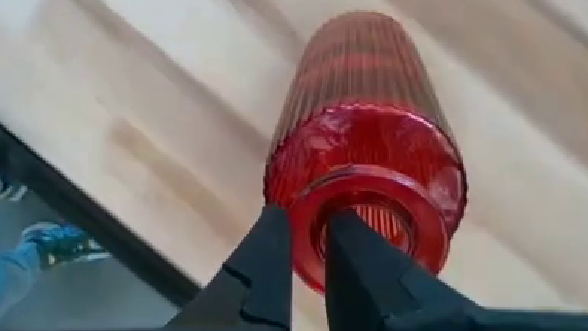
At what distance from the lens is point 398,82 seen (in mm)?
136

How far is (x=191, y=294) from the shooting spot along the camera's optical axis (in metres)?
0.284

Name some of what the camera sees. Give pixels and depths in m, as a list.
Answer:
- red ribbed vase [363, 131]: 0.117 m

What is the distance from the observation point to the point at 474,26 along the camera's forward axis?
0.227 m

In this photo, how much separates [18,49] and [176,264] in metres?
0.148

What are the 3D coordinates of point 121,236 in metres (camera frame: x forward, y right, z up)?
(0.276, -0.101, -0.041)

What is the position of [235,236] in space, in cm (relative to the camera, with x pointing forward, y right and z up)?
(27.0, -3.3, -3.9)

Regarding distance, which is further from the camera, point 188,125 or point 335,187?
point 188,125

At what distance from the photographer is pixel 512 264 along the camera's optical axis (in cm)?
26.0

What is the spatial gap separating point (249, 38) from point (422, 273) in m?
0.186

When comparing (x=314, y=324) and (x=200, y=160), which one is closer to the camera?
(x=200, y=160)

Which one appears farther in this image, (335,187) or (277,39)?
(277,39)

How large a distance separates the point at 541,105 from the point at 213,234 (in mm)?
179

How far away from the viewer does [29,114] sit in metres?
0.259

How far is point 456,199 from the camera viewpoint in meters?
0.122

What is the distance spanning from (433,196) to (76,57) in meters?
0.207

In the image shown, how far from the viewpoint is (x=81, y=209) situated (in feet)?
0.896

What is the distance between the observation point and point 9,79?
0.833 ft
